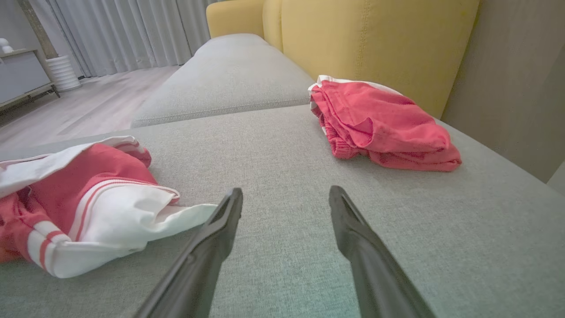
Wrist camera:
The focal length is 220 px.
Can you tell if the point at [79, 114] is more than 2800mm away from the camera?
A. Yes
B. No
B
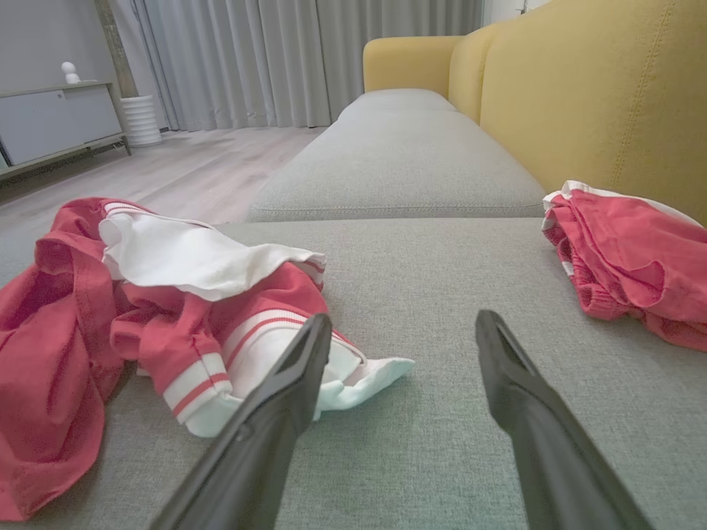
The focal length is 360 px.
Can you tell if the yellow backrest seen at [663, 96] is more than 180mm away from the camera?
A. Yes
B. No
A
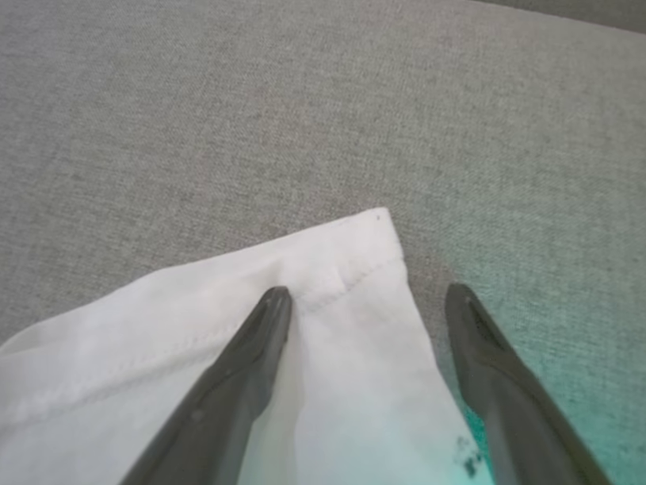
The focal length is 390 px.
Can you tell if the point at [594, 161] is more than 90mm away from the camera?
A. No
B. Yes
B
